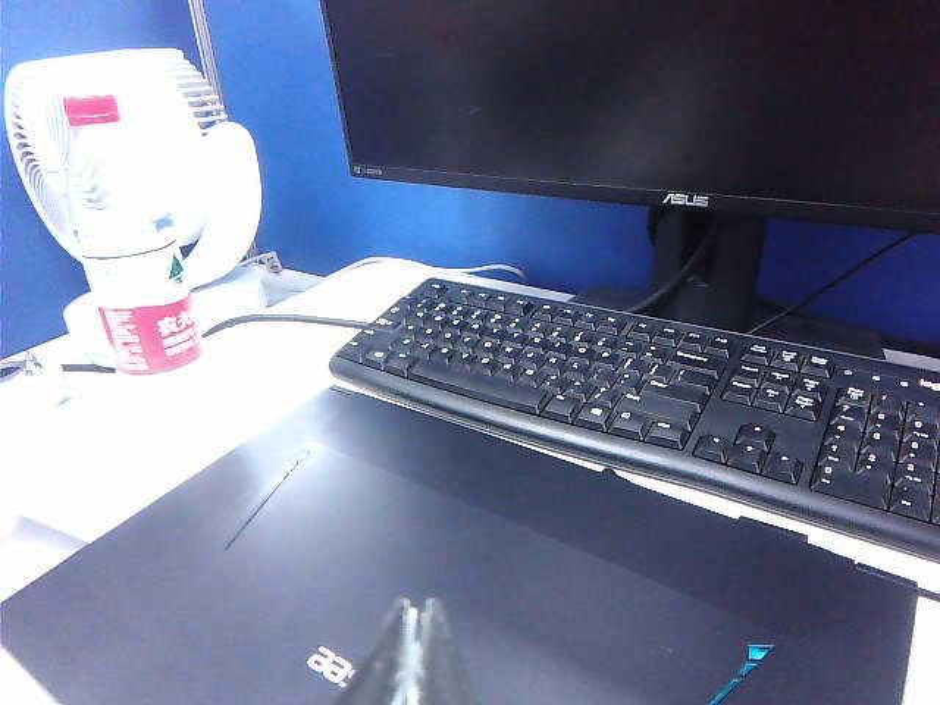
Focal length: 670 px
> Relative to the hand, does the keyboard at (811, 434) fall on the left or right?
I'd say right.
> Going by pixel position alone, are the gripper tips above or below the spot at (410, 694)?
The gripper tips appear above the spot at (410, 694) in the photo.
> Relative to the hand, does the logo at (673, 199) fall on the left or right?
I'd say right.
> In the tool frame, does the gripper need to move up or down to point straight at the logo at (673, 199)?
To aim directly at the logo at (673, 199), the end effector must shift, in its own frame, down.
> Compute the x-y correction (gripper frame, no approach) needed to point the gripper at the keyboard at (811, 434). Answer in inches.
Move 8.0 in to the right and 6.7 in down.
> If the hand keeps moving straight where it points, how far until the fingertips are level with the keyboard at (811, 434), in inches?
The keyboard at (811, 434): 10.1 in.
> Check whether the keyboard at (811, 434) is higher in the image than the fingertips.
Yes.
